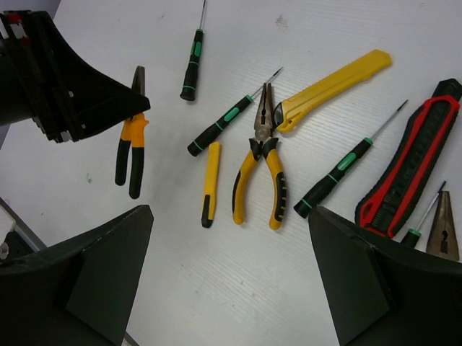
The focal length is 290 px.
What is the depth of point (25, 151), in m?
0.531
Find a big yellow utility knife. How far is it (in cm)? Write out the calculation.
Position in the image: (292, 109)
Opposite edges: (276, 123), (383, 51)
Span in pixels = sqrt((383 - 276)^2 + (123 - 51)^2) = 129 px
Real span ≈ 12.3 cm
Distance from the camera = focal length * real span / span in pixels = 290 * 12.3 / 129 = 27.7 cm
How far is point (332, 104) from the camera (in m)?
0.293
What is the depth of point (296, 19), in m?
0.324
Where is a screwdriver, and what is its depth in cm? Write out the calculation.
Position in the image: (325, 187)
Opposite edges: (298, 213), (393, 118)
Span in pixels = sqrt((393 - 298)^2 + (213 - 118)^2) = 134 px
Real span ≈ 12.7 cm
Distance from the camera = focal length * real span / span in pixels = 290 * 12.7 / 134 = 27.5 cm
